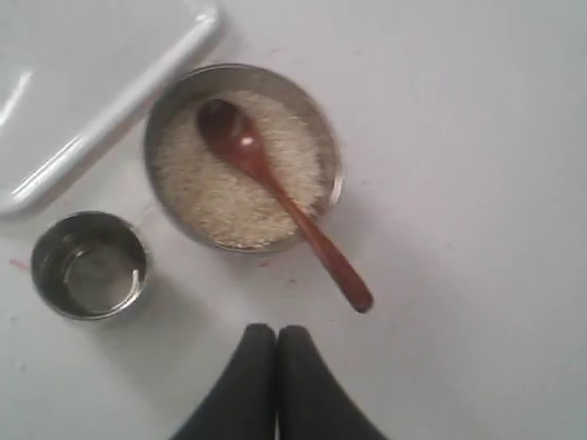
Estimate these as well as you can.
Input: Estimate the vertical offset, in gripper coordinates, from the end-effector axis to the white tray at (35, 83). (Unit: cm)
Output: Up 3.7 centimeters.
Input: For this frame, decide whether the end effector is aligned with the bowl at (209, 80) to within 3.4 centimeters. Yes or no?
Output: No.
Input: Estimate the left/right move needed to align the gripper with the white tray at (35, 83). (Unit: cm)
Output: Left 18.5 centimeters.
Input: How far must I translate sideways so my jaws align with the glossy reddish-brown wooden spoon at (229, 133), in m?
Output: Left 0.030 meters.
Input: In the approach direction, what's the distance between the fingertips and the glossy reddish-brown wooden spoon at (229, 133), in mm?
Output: 302 millimeters.
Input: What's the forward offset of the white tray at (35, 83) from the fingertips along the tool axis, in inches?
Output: 13.8 inches.
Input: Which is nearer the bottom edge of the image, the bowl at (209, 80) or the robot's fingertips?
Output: The robot's fingertips.
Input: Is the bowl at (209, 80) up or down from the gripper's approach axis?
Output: Up.
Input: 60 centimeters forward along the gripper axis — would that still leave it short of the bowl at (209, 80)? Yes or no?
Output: No.
